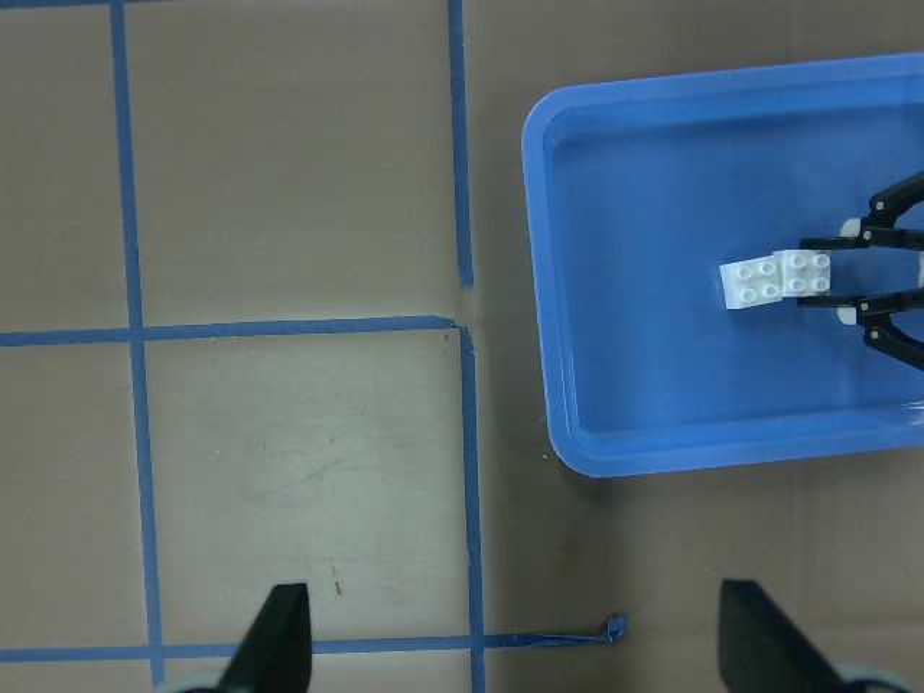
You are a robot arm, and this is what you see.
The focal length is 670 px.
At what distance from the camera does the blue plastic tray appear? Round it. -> The blue plastic tray sits 0.48m from the camera.
